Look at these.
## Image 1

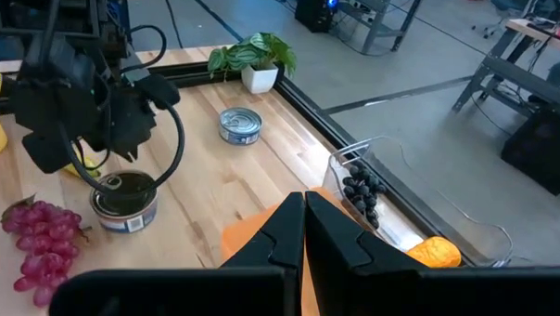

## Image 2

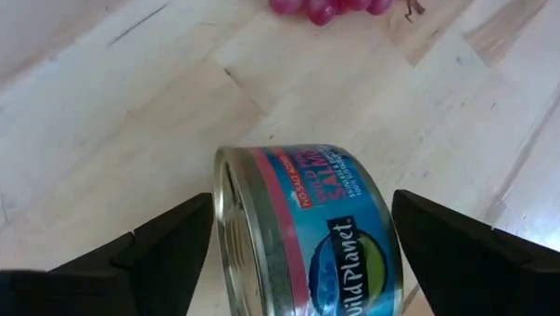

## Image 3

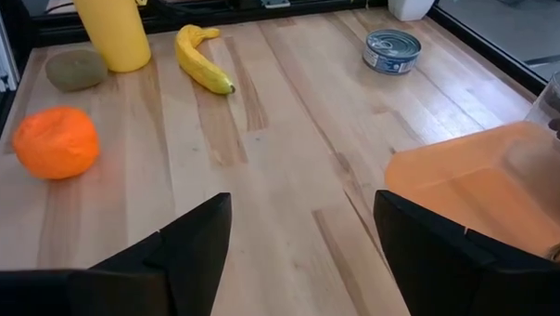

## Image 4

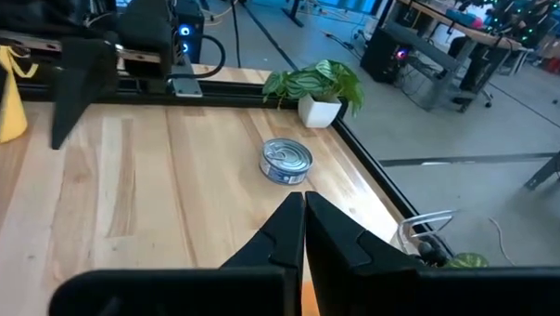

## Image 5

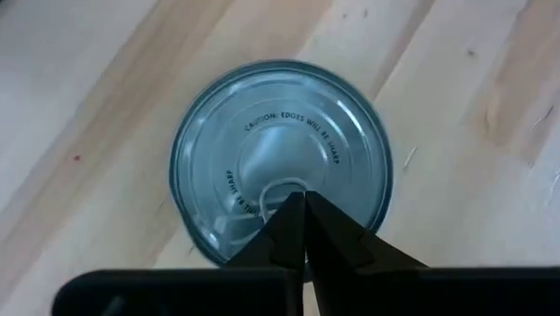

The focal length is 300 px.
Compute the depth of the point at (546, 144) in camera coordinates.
0.5 feet
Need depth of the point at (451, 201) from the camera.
0.5 feet
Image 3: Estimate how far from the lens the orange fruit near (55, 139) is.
0.9 feet
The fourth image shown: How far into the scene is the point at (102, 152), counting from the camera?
1.4 feet
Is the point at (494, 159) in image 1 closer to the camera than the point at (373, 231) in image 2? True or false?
false
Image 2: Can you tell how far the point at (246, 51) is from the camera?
0.5 feet
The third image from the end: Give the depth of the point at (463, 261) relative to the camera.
0.2 feet
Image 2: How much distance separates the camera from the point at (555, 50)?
0.7 feet
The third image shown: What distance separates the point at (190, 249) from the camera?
0.2 feet
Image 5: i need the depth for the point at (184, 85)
0.5 feet
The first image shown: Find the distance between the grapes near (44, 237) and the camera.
1.1 feet
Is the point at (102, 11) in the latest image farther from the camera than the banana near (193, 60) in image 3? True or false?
false
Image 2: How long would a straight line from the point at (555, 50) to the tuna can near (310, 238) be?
0.9 feet
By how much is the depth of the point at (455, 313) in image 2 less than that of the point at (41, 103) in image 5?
0.2 feet
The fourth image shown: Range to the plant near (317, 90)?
1.9 feet
